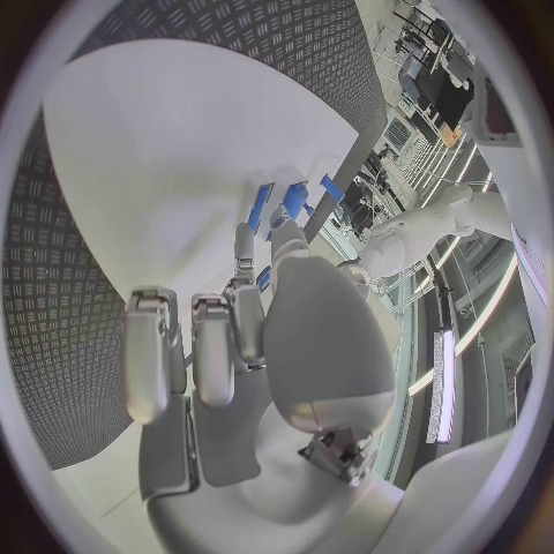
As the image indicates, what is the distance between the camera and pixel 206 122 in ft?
0.200

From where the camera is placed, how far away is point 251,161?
104 mm

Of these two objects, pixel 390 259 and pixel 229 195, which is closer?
pixel 229 195

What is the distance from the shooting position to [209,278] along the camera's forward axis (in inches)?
6.85

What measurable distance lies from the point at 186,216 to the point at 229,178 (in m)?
0.037

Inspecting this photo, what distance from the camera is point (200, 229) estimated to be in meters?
0.111

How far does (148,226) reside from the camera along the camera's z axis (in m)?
0.073

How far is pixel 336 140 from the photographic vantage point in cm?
18.3

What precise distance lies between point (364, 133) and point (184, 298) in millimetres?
426

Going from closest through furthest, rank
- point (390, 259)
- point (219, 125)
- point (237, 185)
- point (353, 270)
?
point (219, 125) < point (237, 185) < point (390, 259) < point (353, 270)

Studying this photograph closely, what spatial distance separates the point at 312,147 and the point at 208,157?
0.128 metres

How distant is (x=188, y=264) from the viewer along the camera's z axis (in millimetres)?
127

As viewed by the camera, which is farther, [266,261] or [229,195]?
[266,261]

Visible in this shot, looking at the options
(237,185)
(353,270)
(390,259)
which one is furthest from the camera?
(353,270)

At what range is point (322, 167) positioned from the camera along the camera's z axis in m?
0.212

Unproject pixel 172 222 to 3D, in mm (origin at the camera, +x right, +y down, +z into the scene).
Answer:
(-64, -28, 86)

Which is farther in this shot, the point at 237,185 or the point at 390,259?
the point at 390,259

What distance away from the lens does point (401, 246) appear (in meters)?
0.279

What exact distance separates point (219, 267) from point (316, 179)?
184 mm

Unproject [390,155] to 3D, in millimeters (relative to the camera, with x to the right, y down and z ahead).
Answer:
(2254, -1838, 2079)

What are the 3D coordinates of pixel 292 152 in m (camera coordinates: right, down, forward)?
(0.021, -0.098, 0.134)

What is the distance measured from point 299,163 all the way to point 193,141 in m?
0.127

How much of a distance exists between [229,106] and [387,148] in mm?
3489
